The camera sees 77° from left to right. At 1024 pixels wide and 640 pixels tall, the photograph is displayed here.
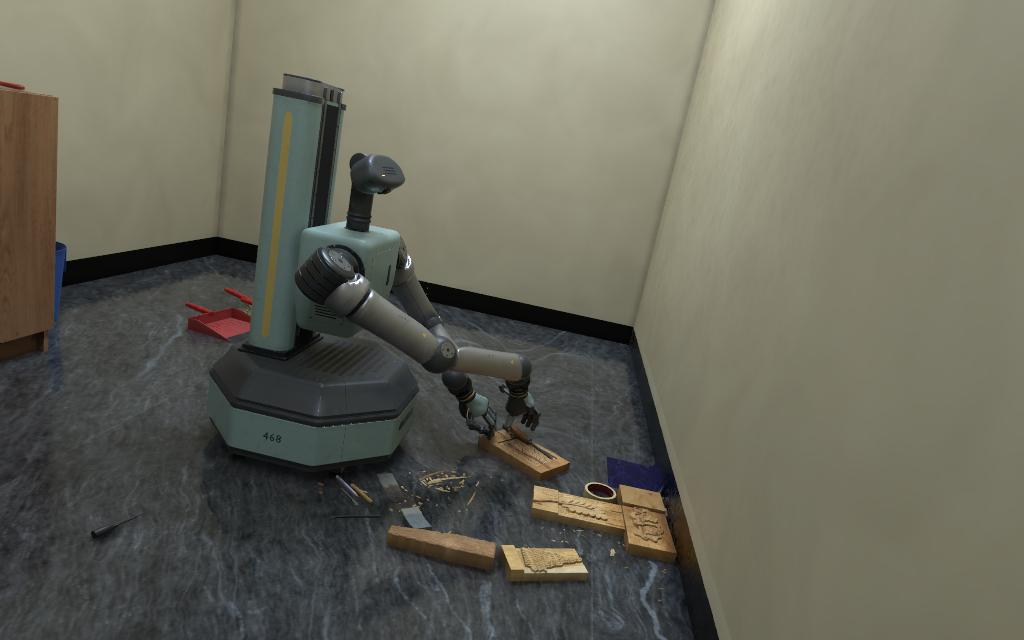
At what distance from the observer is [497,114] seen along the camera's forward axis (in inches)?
135.70

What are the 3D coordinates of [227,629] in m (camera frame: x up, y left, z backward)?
(-0.543, 0.499, -1.124)

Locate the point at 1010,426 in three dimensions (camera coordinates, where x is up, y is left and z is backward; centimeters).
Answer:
(-9.7, -45.2, -58.1)

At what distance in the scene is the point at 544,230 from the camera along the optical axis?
11.657ft

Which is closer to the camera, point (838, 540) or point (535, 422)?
point (838, 540)

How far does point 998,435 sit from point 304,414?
4.529ft

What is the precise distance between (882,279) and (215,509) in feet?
4.571

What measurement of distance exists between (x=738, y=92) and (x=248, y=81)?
2706 millimetres

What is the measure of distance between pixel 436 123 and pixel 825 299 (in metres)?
2.811

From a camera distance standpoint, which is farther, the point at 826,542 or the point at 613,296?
the point at 613,296

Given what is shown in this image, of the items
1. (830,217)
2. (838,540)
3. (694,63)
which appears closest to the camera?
(838,540)

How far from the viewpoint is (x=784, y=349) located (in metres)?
1.190

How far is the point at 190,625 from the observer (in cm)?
111.7

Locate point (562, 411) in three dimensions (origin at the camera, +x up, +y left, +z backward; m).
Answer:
(-0.349, -0.193, -2.445)

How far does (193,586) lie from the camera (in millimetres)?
1207

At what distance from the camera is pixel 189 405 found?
6.249 feet

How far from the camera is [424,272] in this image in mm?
3689

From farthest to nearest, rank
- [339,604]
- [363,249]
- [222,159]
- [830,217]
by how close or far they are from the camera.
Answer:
[222,159], [363,249], [339,604], [830,217]

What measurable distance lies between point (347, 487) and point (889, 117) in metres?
1.398

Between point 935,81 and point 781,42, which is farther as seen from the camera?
point 781,42

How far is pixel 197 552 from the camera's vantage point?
1299 mm

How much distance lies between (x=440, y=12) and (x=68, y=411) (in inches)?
102.81

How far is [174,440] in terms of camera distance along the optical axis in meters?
1.698
